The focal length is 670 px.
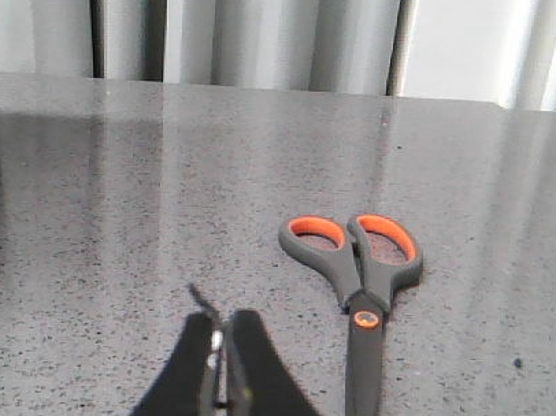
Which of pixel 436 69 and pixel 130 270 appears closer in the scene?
pixel 130 270

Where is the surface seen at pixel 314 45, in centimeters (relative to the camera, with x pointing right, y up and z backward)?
(4.1, 18.2, -74.9)

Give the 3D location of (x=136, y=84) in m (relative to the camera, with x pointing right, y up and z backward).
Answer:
(-0.151, 0.132, -0.700)

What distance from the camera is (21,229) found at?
0.369 meters

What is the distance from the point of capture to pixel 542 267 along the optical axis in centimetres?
39.4

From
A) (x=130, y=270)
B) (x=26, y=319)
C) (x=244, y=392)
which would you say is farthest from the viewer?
(x=130, y=270)

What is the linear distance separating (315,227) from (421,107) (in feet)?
1.177

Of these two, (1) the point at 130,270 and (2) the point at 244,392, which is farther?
(1) the point at 130,270

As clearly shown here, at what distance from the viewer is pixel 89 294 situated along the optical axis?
1.037 ft

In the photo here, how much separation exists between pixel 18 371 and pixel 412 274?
19.6 cm

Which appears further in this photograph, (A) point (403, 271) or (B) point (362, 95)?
(B) point (362, 95)

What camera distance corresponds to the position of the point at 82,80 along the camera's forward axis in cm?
69.7

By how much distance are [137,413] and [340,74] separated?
0.707 metres

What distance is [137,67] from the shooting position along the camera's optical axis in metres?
0.724

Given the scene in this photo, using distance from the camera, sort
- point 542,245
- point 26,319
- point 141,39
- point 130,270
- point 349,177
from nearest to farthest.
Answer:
1. point 26,319
2. point 130,270
3. point 542,245
4. point 349,177
5. point 141,39

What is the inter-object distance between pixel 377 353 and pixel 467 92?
534 mm

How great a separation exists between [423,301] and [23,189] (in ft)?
0.829

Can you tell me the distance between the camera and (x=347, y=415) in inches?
10.11

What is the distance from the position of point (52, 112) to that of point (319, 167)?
246 millimetres

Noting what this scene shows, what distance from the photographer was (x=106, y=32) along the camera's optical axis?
69.9 cm

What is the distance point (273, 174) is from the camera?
491mm

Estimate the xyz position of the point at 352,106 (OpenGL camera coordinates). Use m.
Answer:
(0.077, 0.105, -0.695)

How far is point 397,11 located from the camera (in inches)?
28.62
